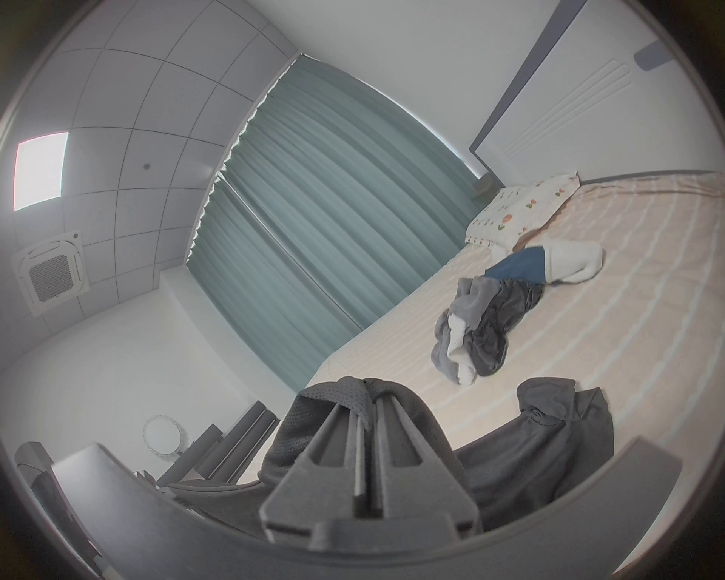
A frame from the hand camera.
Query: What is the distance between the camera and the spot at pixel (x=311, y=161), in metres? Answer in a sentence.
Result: Along the camera's viewing axis, the spot at pixel (x=311, y=161) is 1.59 m out.
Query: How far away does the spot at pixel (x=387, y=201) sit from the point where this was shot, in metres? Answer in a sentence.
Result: The z-distance from the camera to the spot at pixel (x=387, y=201) is 1.55 m.
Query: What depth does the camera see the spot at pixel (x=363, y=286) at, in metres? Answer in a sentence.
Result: The distance between the lens and the spot at pixel (x=363, y=286) is 1.85 m.
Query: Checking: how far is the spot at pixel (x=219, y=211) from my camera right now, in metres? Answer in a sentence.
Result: The range from the camera to the spot at pixel (x=219, y=211) is 2.03 m.
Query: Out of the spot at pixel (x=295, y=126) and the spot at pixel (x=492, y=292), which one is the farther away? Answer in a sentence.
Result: Comparing the spot at pixel (x=295, y=126) with the spot at pixel (x=492, y=292), the object at greater depth is the spot at pixel (x=295, y=126).
